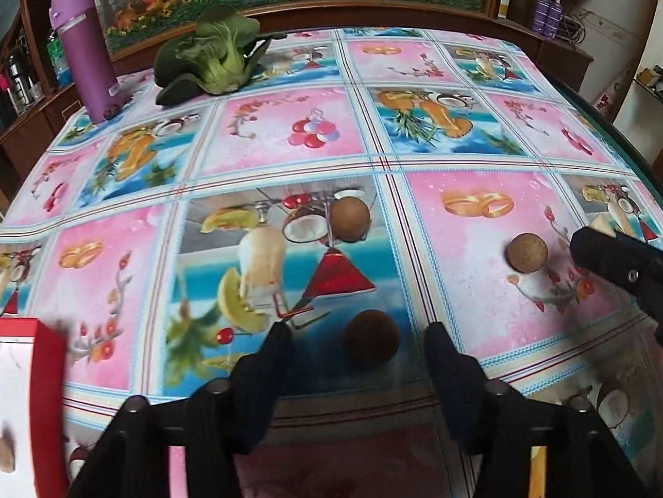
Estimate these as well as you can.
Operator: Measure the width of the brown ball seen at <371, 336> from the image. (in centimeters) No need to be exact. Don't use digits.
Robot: two centimetres
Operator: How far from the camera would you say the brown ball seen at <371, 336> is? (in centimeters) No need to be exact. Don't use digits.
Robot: eleven centimetres
